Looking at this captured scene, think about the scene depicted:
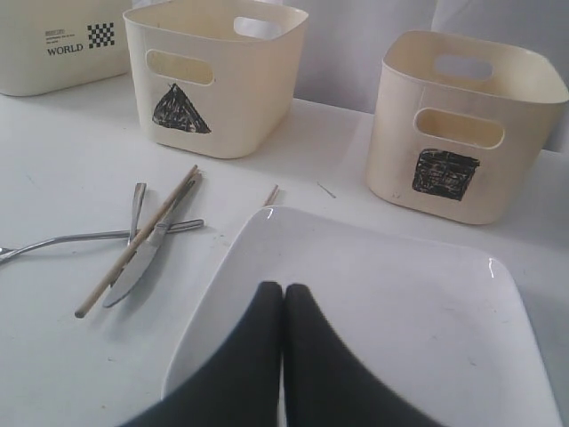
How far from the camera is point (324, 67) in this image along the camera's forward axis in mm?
790

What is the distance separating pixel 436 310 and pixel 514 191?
155 millimetres

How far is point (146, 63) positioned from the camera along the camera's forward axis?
494mm

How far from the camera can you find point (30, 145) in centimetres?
53.3

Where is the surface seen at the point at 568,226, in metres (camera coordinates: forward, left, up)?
(0.493, -0.317, -0.035)

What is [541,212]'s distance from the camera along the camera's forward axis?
51.4cm

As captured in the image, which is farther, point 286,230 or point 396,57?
point 396,57

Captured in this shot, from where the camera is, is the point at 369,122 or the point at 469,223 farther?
the point at 369,122

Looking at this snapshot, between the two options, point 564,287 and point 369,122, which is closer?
point 564,287

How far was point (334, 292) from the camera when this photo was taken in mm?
366

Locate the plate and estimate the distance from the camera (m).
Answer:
(399,302), 0.363 m

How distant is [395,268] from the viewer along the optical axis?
39.8 centimetres

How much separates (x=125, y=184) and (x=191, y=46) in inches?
6.45

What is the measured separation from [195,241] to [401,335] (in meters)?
0.198

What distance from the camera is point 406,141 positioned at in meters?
0.427

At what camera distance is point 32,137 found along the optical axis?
551 millimetres

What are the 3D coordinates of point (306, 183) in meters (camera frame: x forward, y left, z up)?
(0.520, -0.027, 0.014)

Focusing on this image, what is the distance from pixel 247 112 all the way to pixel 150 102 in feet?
0.384
